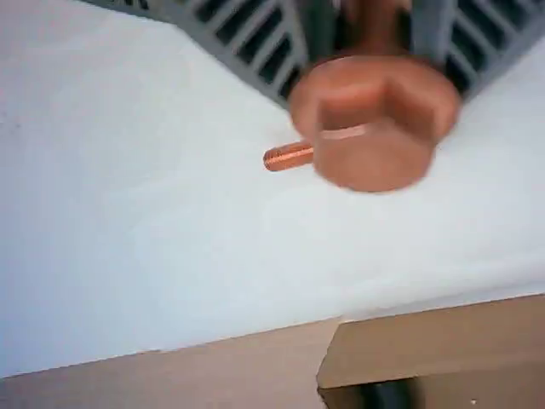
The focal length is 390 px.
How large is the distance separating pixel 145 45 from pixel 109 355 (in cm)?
18.7

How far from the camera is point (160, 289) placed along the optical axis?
24.7 centimetres

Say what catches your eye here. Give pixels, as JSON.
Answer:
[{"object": "bolt", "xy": [373, 128]}]

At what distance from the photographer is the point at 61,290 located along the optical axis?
0.246 meters

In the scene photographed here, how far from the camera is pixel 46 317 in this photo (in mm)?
241

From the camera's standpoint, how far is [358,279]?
231 mm

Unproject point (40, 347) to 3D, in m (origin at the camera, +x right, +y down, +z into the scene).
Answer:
(-0.134, 0.089, 0.233)

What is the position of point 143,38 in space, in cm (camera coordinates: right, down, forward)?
(-6.9, -9.3, 22.5)

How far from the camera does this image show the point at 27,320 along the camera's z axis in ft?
0.781

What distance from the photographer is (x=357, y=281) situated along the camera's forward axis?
231mm

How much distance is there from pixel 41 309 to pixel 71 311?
0.058ft

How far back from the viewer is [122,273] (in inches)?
9.81

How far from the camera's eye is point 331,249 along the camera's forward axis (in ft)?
0.759
